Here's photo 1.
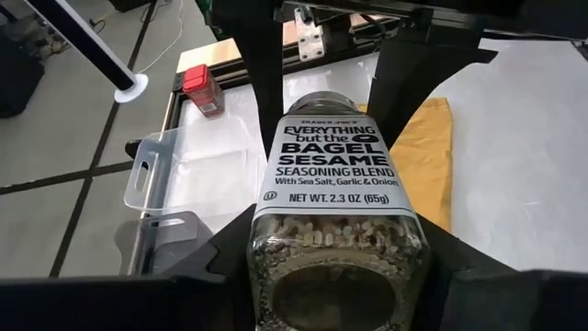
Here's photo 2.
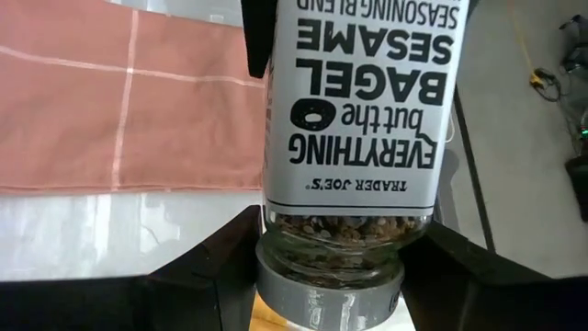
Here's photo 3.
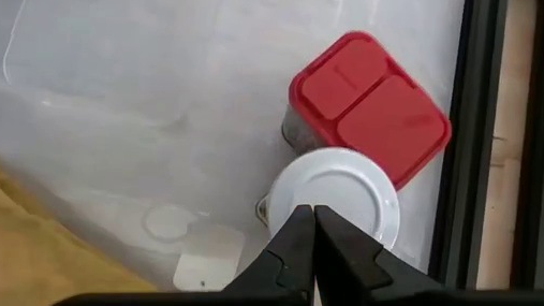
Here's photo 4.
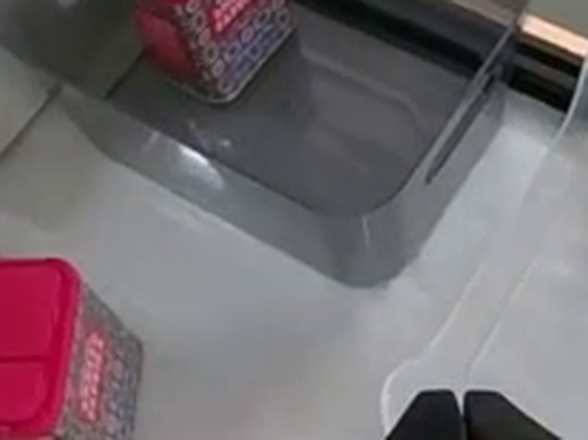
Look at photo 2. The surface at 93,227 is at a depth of 0.31 m.
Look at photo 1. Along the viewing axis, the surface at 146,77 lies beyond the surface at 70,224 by 0.59 m.
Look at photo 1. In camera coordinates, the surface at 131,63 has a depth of 2.49 m.
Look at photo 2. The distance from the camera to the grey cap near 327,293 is 0.07 m.
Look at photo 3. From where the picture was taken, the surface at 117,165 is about 0.22 m away.
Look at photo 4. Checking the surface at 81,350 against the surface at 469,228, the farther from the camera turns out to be the surface at 469,228.
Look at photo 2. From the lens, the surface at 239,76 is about 0.41 m away.
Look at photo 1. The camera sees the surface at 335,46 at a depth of 0.58 m.
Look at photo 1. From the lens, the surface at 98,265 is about 1.53 m away.
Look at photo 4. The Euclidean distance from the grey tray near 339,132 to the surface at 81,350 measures 0.17 m.
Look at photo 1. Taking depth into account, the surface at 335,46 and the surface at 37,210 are 2.20 m apart.
